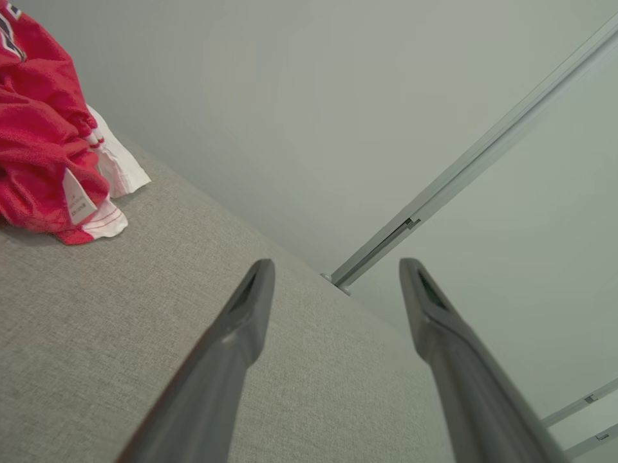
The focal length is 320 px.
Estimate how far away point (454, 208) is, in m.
0.770
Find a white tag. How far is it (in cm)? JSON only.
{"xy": [78, 203], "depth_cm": 20.3}
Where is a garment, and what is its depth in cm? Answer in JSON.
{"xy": [18, 140], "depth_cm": 17.5}
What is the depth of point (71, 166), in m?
0.195
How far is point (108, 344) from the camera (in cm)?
19.6
